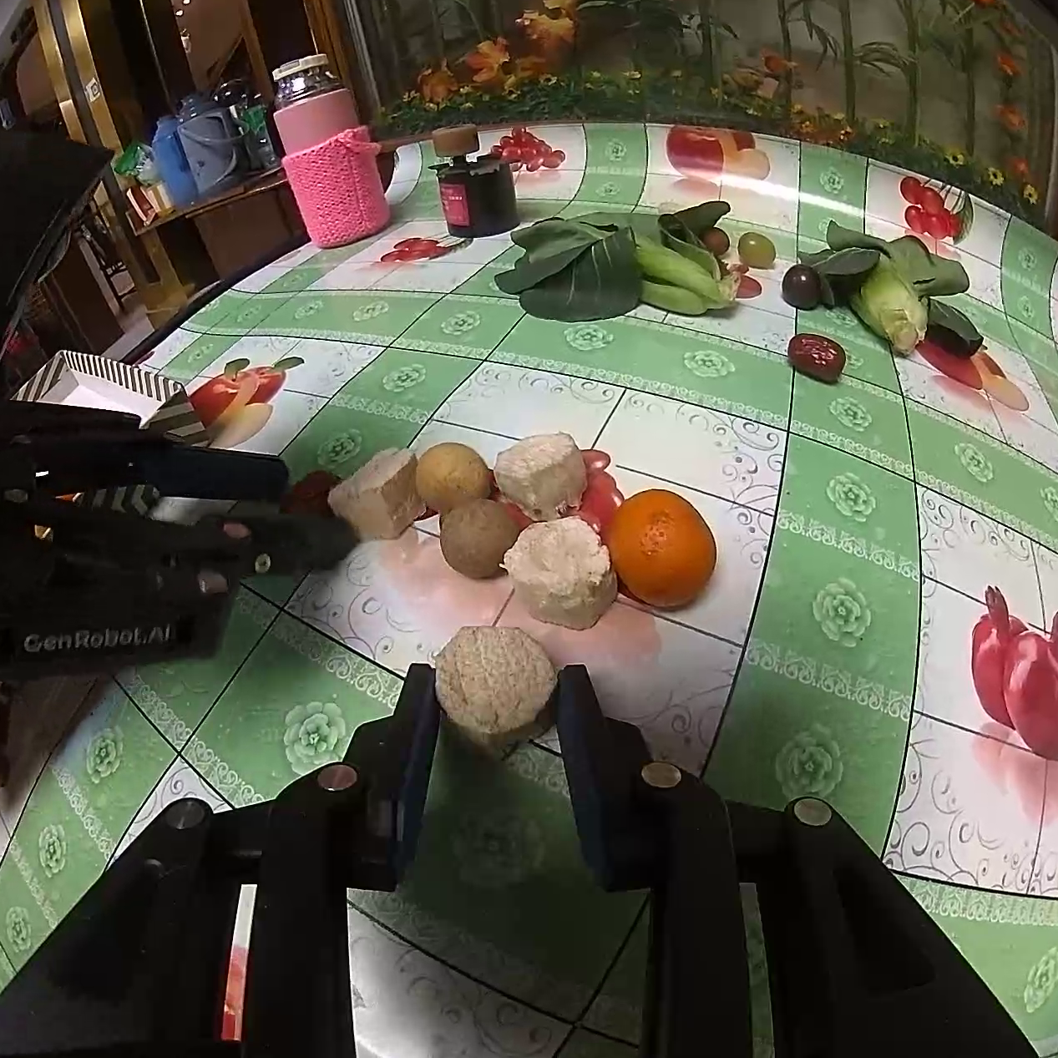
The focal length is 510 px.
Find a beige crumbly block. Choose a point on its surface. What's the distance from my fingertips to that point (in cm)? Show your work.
Where the fingertips would meet: pixel (498, 689), depth ≈ 12.9 cm
Beige crumbly block: pixel (494, 683), depth ≈ 11.2 cm
Forward = object depth − fingertip depth = 11.2 − 12.9 = -1.7 cm
Right of the fingertips ≈ -0.1 cm
Down from the fingertips ≈ -0.6 cm
Straight-line distance = √(forward² + right² + down²) = √((-1.7)² + (-0.1)² + (-0.6)²) = 1.8 cm
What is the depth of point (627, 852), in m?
0.065
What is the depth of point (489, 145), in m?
0.404
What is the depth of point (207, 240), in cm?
124.8
